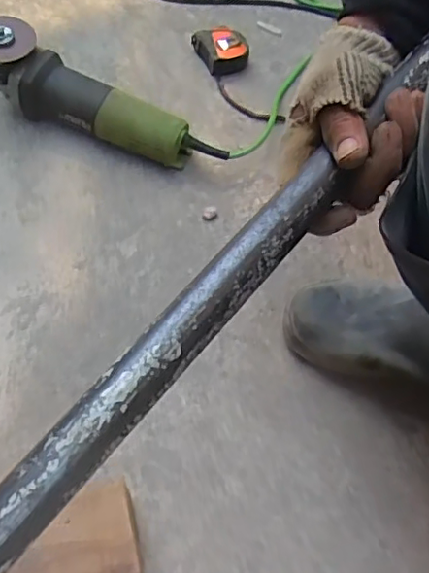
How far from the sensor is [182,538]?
548mm

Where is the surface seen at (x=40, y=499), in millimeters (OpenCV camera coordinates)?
(-78, 94, 282)

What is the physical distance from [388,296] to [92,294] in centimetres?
30.7

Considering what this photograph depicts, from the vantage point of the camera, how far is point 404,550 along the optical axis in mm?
555

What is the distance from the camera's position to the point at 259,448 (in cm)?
58.1

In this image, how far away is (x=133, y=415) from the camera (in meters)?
0.30

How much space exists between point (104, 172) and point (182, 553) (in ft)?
1.36

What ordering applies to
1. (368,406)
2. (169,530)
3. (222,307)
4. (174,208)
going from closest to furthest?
(222,307) → (169,530) → (368,406) → (174,208)

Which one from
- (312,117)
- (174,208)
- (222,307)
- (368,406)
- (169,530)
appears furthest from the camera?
(174,208)

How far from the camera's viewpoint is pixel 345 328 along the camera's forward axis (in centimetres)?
59.4

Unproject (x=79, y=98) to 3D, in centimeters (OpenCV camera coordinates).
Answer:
(-16.1, -22.3, 68.7)

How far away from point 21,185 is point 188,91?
0.834 ft

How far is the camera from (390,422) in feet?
1.99

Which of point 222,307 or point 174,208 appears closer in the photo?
point 222,307

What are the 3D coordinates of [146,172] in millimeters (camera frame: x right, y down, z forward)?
(-83, -139, 713)

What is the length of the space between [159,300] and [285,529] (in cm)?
24.0

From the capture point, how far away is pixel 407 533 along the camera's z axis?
0.56 metres

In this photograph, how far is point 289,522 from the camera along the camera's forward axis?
1.812ft

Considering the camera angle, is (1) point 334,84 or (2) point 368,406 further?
(2) point 368,406

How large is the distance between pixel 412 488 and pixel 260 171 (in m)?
0.38

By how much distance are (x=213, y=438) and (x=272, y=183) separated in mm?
311

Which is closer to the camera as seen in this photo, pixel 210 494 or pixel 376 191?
pixel 376 191

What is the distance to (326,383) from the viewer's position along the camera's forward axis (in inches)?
23.93
